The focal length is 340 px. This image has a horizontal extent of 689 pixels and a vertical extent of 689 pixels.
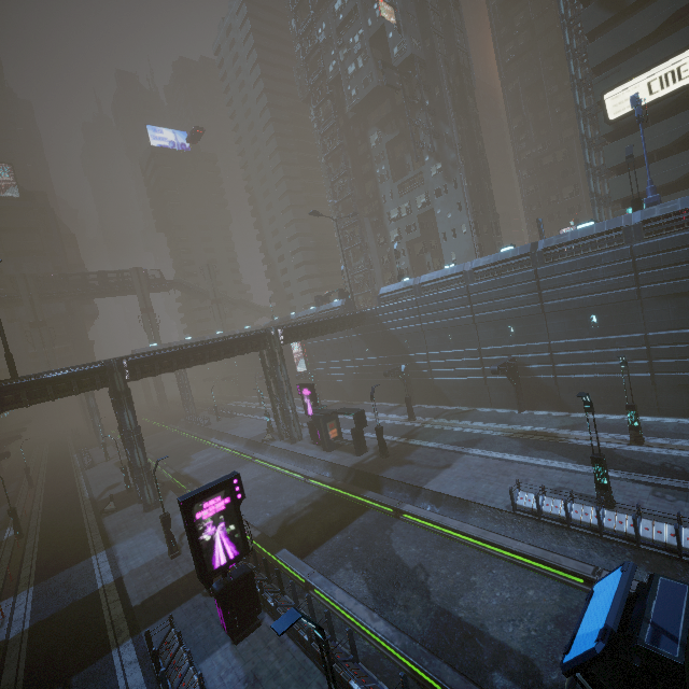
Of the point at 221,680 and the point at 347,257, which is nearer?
the point at 221,680

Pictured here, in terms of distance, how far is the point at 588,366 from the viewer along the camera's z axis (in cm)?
2616

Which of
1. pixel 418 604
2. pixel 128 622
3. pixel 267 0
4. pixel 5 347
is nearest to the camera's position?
pixel 418 604

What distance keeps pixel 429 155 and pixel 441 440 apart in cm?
3921

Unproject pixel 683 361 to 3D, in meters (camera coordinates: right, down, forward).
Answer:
(21.81, 1.07, 22.19)

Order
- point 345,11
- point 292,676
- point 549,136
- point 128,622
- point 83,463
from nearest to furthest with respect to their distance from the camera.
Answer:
point 292,676 → point 128,622 → point 83,463 → point 345,11 → point 549,136

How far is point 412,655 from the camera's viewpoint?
11.6 meters

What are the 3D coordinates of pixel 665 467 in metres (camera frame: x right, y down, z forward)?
(16.86, 6.47, 18.08)

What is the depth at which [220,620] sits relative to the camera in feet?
43.9

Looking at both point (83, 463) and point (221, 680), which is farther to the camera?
point (83, 463)

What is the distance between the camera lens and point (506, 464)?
21969mm

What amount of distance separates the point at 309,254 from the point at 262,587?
67.2m

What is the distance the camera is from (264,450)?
3716 cm

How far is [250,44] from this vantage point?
71438 millimetres

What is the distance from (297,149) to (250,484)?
2802 inches

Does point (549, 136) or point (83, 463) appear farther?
point (549, 136)

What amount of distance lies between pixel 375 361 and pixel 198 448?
85.4 ft

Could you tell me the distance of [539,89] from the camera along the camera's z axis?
59.6 meters

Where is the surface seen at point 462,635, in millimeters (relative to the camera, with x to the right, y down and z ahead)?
(4336, 10712, 12672)

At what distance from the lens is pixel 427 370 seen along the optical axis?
123 ft

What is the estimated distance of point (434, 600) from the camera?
14445mm

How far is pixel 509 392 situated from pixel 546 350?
5.25m

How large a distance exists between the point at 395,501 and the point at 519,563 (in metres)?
7.58
